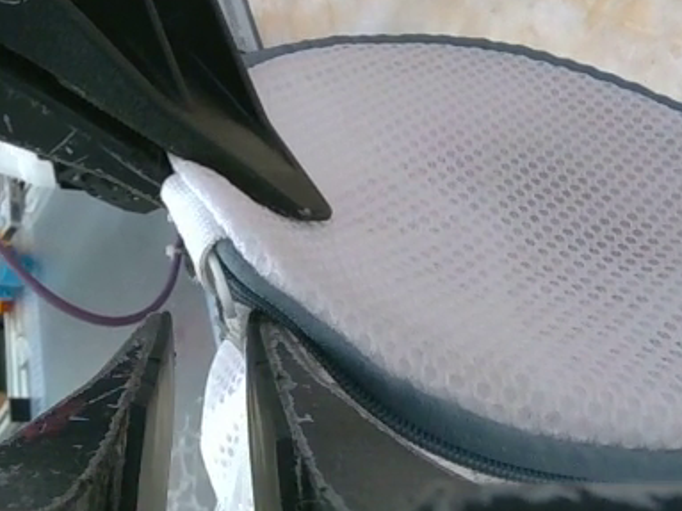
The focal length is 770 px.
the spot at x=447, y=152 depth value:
20.2 centimeters
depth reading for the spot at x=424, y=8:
43.7 centimeters
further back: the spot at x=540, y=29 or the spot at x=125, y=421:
the spot at x=540, y=29
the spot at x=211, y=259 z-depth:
14.2 centimeters
